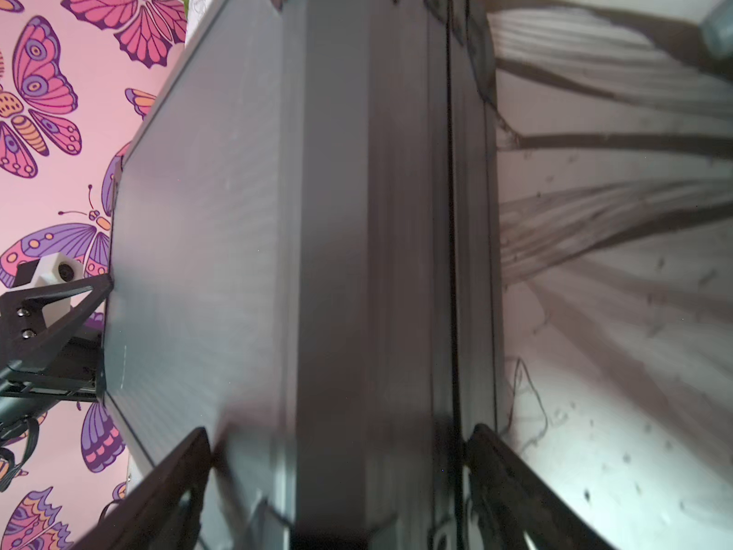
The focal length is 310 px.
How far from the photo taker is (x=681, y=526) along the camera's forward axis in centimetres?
10.7

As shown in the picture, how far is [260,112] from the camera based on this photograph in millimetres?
90

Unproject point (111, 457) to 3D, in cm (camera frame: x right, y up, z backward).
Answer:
(-52.1, -34.8, -58.8)

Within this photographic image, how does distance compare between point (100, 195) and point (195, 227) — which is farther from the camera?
point (100, 195)

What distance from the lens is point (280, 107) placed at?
0.082 meters

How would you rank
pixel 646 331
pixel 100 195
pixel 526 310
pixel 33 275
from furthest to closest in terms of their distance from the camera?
pixel 100 195, pixel 33 275, pixel 526 310, pixel 646 331

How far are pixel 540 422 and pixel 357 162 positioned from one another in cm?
12.3

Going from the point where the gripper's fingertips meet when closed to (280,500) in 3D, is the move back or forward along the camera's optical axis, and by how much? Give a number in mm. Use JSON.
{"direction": "back", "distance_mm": 33}

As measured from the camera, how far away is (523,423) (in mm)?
136

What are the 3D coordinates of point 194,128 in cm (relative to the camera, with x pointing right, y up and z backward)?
(-7.8, 6.2, -13.2)

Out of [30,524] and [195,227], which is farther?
[30,524]

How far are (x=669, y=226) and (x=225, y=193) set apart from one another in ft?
0.488

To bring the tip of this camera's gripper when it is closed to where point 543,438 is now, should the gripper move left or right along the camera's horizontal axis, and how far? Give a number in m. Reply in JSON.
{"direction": "right", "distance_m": 0.078}

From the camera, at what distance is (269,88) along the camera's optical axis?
88mm

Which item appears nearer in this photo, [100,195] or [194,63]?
[194,63]

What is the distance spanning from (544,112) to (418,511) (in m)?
0.143

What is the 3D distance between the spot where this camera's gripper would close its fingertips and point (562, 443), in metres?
0.090

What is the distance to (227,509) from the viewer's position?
8.5cm

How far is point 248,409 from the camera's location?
0.085 meters

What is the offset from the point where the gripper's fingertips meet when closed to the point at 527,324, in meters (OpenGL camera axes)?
(0.075, 0.030, -0.041)

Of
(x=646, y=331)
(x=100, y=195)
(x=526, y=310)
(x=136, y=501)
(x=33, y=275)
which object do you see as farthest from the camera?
(x=100, y=195)

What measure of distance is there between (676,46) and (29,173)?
0.702 metres

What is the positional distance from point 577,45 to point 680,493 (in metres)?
0.150

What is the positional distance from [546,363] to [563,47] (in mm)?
118

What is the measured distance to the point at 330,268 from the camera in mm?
69

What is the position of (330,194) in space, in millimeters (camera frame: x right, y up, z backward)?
(-8, 17, -70)

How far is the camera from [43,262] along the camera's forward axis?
0.292m
